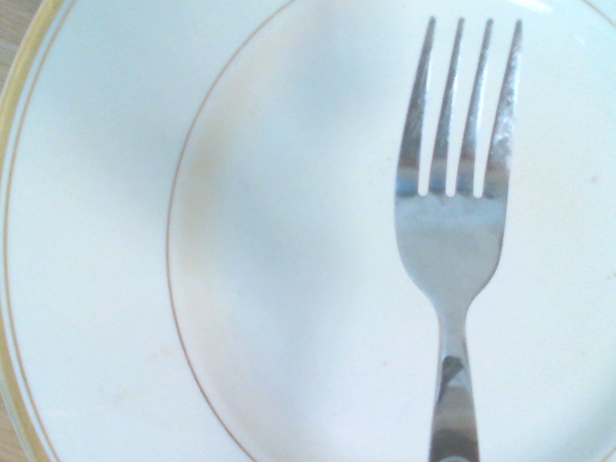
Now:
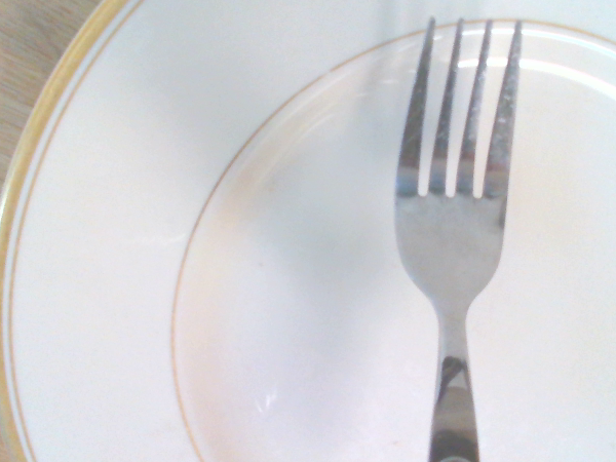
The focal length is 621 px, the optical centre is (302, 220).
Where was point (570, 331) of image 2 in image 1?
[530, 241]
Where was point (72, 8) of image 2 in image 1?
out of view
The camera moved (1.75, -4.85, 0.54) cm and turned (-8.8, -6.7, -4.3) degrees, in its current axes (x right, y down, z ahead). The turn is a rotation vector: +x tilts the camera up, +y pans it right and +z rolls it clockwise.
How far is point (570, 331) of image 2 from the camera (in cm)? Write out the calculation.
In image 1: (530, 241)
Lens distortion: small
With the camera's turn undone = (530, 241) rotated by (8.8, 6.7, 4.3) degrees = (619, 165)
Disparity in y = 165 - 331 = -166 px
Pixels from centre = 165 - 220 = -55 px
Depth = (focal length * move down - pixels from centre * move ahead) / disparity = (621 * (-4.85) - (-55) * 0.54) / (-166) = (-3011.85 - (-29.7)) / (-166) = -2982.15 / (-166) = 18.0 cm
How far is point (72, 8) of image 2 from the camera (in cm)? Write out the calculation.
In image 1: out of view, so can't triangulate
Depth by eye ≈ 15.7 cm
